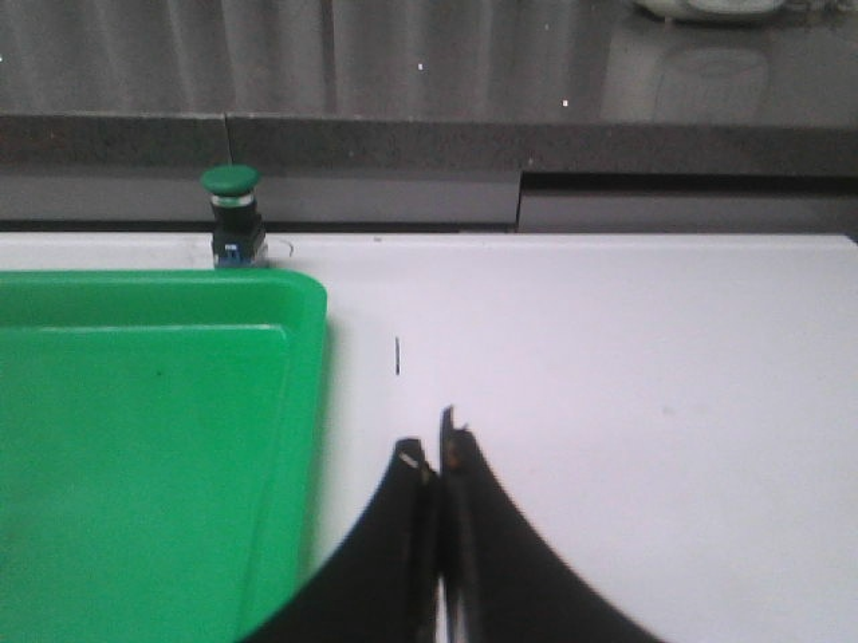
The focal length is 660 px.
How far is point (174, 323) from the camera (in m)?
0.41
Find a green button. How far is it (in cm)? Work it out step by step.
Pixel: (224, 180)
Endpoints: (201, 180), (258, 180)
Size in pixels = 258 - 201 = 57 px
True size ~ 3.6 cm
Depth = focal length * true size / size in pixels = 660 * 3.6 / 57 = 41.7 cm
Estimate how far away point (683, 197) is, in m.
0.55
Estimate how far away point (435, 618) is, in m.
0.10
